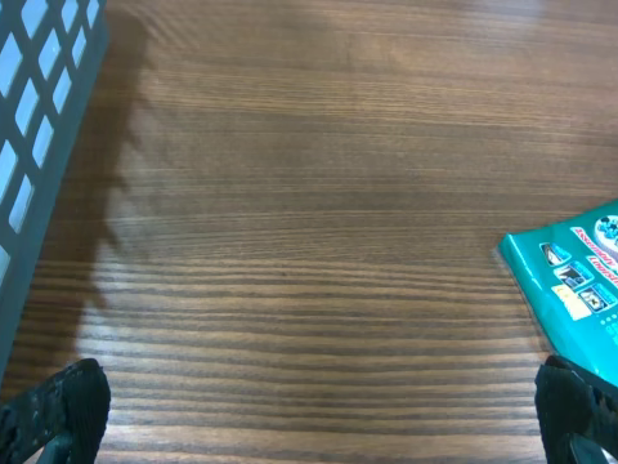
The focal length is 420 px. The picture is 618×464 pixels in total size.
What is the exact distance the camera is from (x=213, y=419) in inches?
7.90

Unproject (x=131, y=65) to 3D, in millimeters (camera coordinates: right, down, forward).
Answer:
(-131, -124, 314)

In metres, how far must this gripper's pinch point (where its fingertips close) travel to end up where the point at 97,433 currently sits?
0.050

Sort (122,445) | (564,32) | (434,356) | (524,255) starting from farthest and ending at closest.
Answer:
(564,32)
(524,255)
(434,356)
(122,445)

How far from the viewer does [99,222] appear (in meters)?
0.247

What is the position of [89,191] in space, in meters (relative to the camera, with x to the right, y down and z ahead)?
(-0.132, -0.024, 0.256)

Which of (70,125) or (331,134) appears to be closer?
(70,125)

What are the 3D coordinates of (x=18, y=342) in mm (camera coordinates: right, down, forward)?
(-143, 54, 209)

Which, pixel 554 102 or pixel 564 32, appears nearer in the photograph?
pixel 554 102

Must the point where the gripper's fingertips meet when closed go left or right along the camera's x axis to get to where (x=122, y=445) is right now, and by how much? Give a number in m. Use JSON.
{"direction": "left", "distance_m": 0.087}

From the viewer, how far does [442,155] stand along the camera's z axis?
30.1cm

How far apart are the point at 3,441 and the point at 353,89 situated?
30.8cm

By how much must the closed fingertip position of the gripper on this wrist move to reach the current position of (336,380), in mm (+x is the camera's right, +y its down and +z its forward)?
(12, 43, 120)

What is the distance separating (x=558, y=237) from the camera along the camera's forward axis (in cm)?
25.8

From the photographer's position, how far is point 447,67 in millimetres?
353

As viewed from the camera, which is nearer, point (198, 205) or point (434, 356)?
point (434, 356)

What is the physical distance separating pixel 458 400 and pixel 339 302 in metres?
0.081

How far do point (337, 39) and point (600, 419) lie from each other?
348 millimetres

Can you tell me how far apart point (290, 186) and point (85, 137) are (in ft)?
0.448

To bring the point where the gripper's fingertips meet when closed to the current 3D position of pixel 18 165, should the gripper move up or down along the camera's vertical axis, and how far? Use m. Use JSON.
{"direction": "up", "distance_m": 0.064}

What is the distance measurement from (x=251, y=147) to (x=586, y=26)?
375mm

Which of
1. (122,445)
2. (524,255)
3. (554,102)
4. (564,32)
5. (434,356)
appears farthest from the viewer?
(564,32)

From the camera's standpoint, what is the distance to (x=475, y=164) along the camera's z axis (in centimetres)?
30.0

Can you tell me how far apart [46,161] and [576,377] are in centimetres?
24.5

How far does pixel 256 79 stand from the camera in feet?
1.051

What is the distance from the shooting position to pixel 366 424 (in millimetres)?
206

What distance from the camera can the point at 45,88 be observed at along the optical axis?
0.209m
